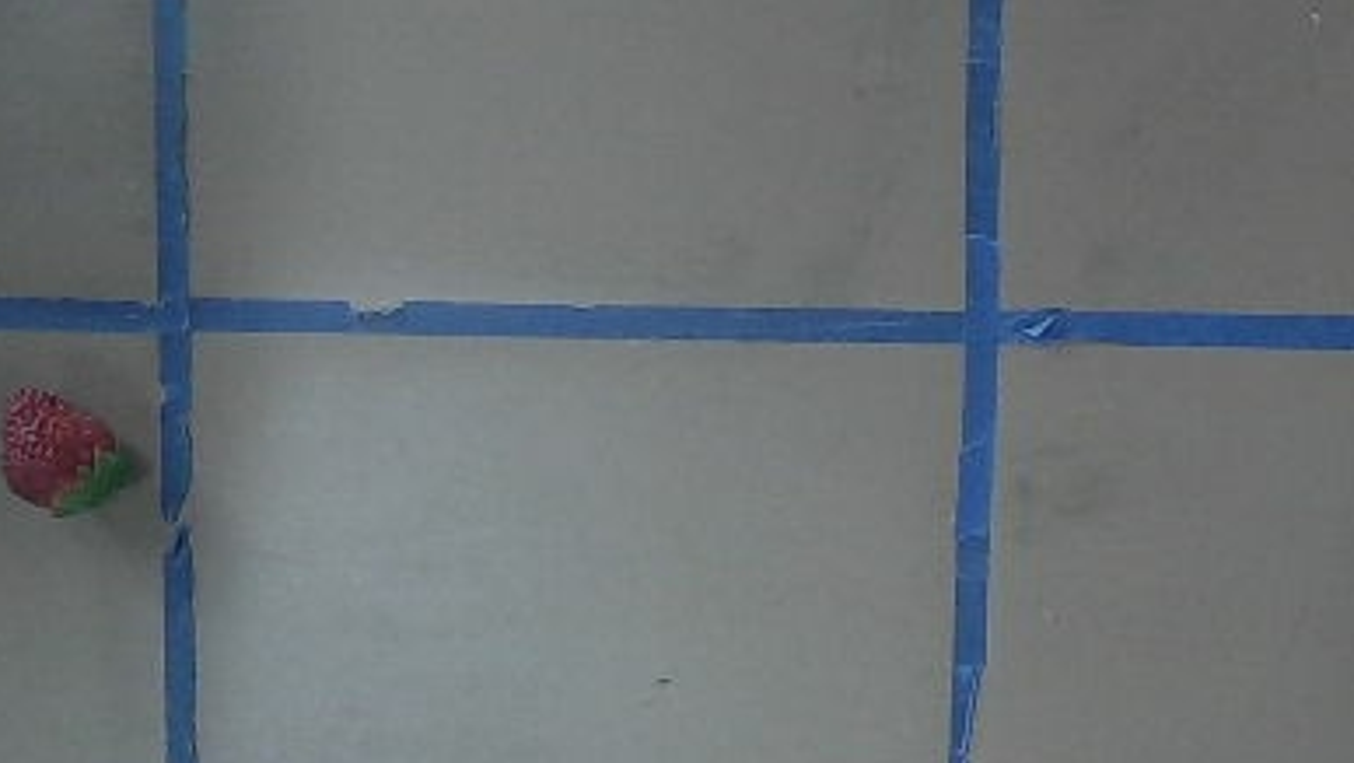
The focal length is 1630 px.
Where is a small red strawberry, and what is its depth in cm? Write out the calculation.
Pixel: (71, 467)
Edge pixels: (39, 502), (84, 412)
Apparent size = sqrt((84 - 39)^2 + (502 - 412)^2) = 101 px
Actual size ≈ 2.9 cm
Distance = focal length * actual size / apparent size = 1630 * 2.9 / 101 = 46.8 cm
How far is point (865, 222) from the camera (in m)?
0.479
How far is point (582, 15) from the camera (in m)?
0.477
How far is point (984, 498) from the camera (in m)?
0.485
